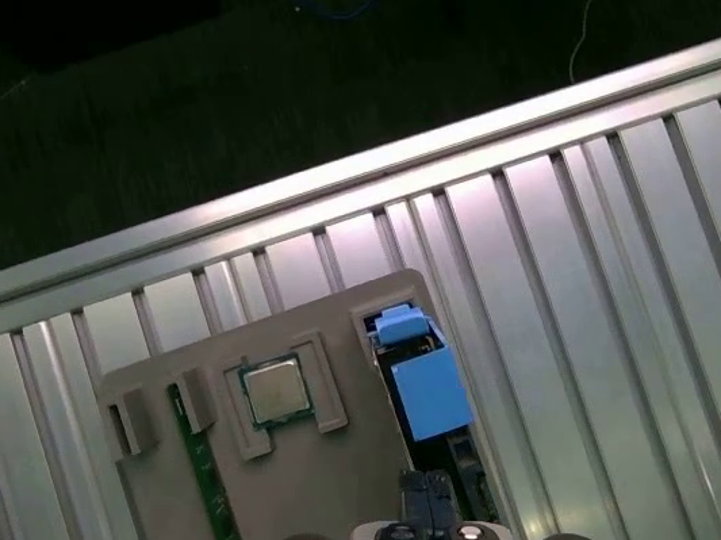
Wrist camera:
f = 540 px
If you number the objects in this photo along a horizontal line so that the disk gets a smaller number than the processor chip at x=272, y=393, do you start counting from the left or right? Right
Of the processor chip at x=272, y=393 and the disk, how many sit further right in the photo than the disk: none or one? None
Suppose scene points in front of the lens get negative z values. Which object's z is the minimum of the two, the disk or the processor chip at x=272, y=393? The processor chip
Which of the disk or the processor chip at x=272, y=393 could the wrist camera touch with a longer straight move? The processor chip
